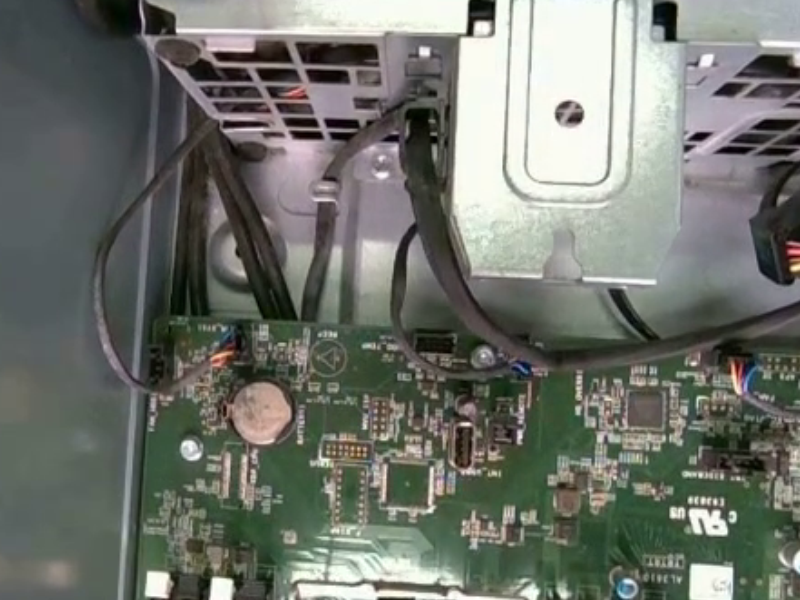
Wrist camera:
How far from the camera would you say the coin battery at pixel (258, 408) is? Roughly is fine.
23 centimetres from the camera.
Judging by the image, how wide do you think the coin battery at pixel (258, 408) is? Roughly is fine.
My estimate is 2 centimetres.
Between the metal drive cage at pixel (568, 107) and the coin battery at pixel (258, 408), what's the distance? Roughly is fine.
Roughly 13 centimetres in a straight line.
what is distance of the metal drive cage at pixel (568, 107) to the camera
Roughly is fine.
Its depth is about 15 centimetres.
